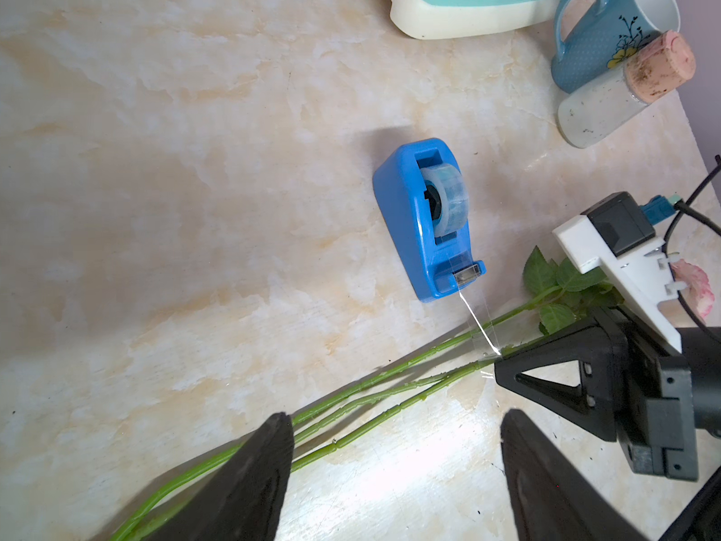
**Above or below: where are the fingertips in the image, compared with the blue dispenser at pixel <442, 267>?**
below

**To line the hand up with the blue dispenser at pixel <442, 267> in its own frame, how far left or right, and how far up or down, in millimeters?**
right: 39mm, then down: 28mm

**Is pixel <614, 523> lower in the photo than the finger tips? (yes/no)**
yes

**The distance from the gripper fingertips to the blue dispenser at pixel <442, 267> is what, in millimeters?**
161mm

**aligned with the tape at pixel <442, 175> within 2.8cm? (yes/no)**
no

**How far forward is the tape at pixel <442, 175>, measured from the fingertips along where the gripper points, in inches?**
6.4in

